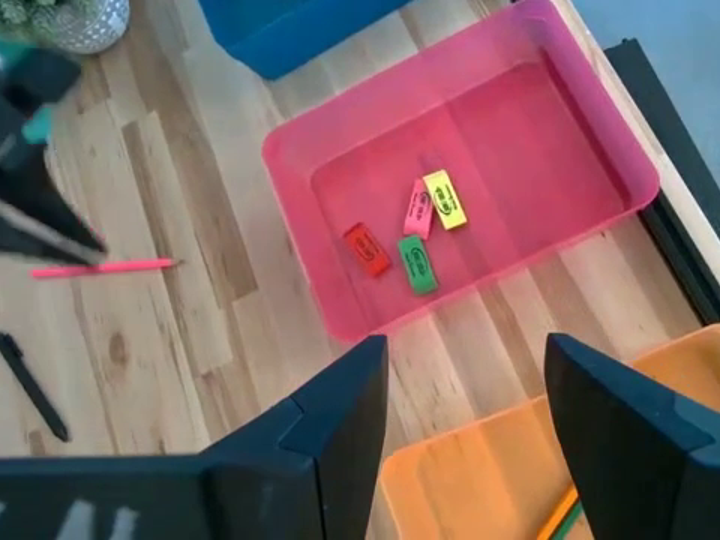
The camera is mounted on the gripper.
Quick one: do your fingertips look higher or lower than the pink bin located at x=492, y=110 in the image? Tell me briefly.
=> The fingertips are lower in the image.
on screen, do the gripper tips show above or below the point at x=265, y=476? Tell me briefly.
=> In the image, the gripper tips are above the point at x=265, y=476.
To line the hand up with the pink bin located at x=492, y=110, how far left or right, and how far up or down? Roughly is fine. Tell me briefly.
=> Slide 5cm right and 4cm up.
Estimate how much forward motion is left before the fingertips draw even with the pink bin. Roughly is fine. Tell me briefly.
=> Roughly 36cm ahead of the tips.
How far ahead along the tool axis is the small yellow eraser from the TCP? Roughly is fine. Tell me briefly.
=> 31cm from the fingertips.
